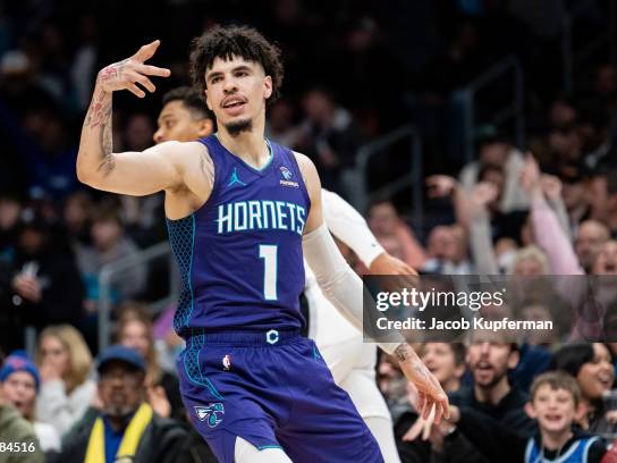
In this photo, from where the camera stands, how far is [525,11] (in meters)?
28.8

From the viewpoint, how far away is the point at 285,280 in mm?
12170

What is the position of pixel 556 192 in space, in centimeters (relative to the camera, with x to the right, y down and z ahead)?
(181, -29, 2152)

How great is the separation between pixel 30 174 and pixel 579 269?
10.6m

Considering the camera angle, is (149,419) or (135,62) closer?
(135,62)

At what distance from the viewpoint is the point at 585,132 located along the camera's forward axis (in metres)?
24.7

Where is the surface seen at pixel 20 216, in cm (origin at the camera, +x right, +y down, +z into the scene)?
(-257, -14, 2633)

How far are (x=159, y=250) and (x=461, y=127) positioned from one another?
4.14 meters

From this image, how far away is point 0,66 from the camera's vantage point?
1256 inches

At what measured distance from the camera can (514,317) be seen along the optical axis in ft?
53.0

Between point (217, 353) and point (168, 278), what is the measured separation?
1435cm

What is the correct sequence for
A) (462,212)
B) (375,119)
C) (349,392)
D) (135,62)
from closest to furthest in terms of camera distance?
(135,62)
(349,392)
(462,212)
(375,119)

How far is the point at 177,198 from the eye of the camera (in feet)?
39.7

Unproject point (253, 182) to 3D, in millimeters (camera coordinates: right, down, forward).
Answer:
(-228, -204, 12214)

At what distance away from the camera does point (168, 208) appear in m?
12.2

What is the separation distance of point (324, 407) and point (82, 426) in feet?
20.1

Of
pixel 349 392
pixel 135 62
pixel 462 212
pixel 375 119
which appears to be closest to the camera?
pixel 135 62

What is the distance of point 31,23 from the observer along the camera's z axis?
3324 cm

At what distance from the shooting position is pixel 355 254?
630 inches

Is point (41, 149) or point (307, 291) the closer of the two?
point (307, 291)

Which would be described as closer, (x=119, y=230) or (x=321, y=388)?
(x=321, y=388)

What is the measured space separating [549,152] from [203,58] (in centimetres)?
1115

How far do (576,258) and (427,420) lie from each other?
21.7ft
